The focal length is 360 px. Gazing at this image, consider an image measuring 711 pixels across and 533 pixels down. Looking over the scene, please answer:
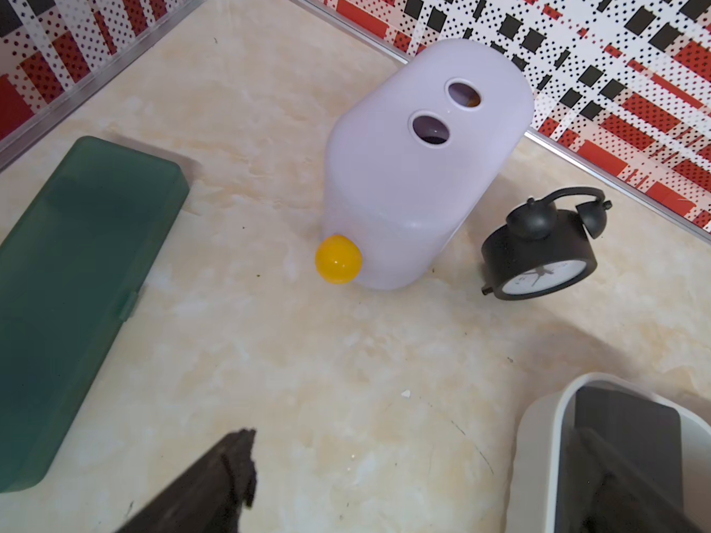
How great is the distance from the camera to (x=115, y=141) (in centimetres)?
30.7

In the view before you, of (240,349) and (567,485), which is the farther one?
(240,349)

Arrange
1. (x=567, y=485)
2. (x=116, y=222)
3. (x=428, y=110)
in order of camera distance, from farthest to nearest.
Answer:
(x=116, y=222) → (x=428, y=110) → (x=567, y=485)

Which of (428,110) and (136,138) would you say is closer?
(428,110)

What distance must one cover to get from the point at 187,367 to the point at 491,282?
0.232m

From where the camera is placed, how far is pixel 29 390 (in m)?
0.220

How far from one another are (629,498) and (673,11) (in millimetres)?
433

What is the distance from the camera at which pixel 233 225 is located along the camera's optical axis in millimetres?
299

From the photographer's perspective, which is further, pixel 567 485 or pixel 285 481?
pixel 285 481

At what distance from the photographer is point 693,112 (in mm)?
350

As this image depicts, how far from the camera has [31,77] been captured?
1.093 ft

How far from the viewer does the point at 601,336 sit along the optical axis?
326 mm

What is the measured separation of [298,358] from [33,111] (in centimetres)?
31.3

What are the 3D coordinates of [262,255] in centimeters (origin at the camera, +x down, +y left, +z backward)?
(-0.9, 7.0, -29.4)

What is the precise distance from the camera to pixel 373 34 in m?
0.446

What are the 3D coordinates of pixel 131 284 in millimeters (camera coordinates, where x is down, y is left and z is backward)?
(10, 141, -255)

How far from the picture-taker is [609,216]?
386mm

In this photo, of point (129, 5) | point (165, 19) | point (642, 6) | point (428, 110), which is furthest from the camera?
point (165, 19)

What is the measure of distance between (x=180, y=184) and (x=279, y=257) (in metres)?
0.086

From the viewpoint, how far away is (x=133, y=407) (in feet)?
0.810

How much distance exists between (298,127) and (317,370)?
21.0cm

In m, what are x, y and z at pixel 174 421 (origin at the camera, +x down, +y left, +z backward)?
(0.090, 0.110, -0.247)

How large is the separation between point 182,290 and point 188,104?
160 millimetres
